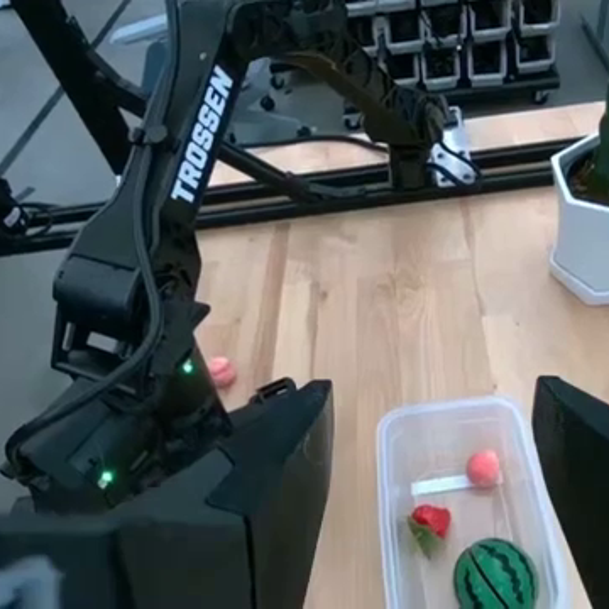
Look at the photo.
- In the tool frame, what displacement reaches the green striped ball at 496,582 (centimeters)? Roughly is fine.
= 7 right; 26 down; 20 forward
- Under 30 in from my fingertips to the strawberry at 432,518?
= yes
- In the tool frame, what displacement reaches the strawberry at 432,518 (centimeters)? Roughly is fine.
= 3 right; 26 down; 26 forward
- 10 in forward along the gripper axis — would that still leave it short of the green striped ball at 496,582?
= no
